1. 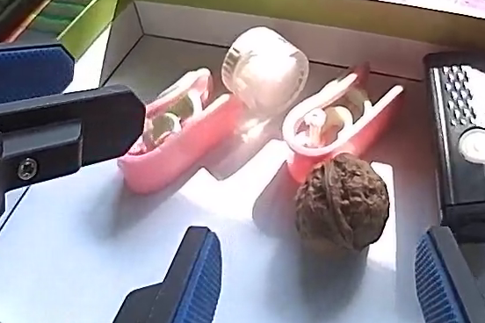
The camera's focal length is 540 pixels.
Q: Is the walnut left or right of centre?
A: right
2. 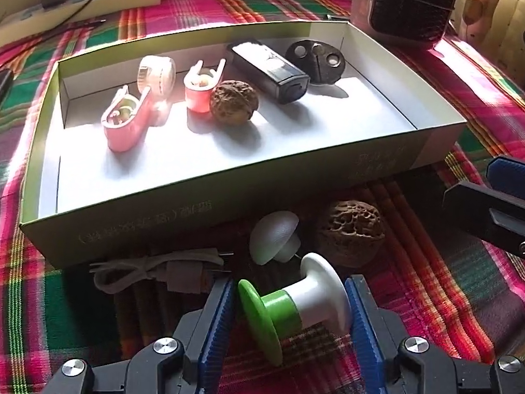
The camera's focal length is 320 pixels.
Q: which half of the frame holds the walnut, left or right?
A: right
